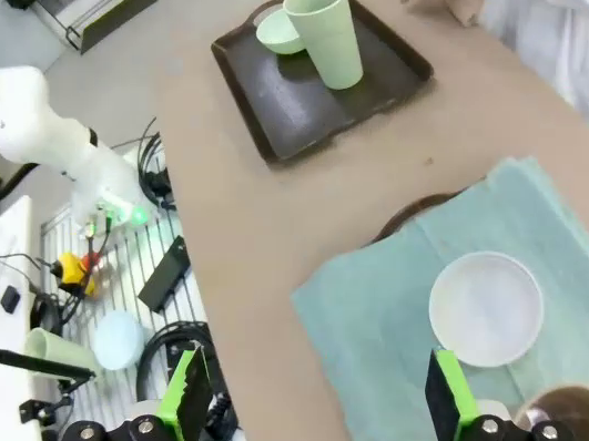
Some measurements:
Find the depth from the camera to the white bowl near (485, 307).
The camera is 14.6 in from the white bowl near (485, 307).
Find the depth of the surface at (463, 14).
The camera is 22.5 in from the surface at (463, 14).
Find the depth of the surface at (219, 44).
The camera is 30.0 in from the surface at (219, 44).
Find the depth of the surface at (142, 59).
The camera is 102.9 in from the surface at (142, 59).
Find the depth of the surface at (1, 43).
The camera is 113.7 in from the surface at (1, 43).
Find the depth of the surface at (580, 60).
The camera is 21.0 in from the surface at (580, 60).
